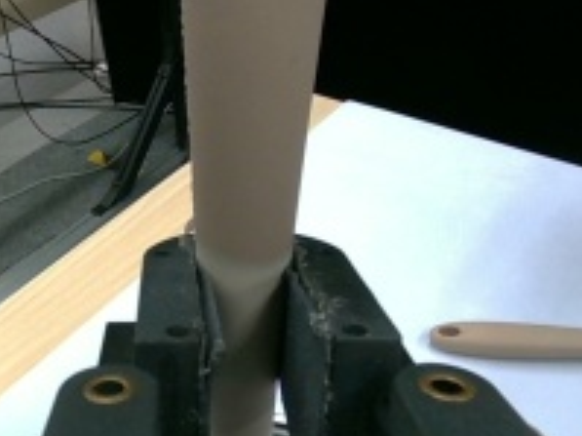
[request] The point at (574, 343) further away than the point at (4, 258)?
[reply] No
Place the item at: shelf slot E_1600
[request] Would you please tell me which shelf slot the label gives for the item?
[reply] E_1600
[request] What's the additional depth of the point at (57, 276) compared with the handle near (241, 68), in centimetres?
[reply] Around 42.8 cm
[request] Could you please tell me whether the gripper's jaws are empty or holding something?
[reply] Holding something
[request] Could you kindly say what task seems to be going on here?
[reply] Gripping a beige object to move it
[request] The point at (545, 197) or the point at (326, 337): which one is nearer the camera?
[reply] The point at (326, 337)
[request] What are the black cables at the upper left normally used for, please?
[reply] Carrying power or data
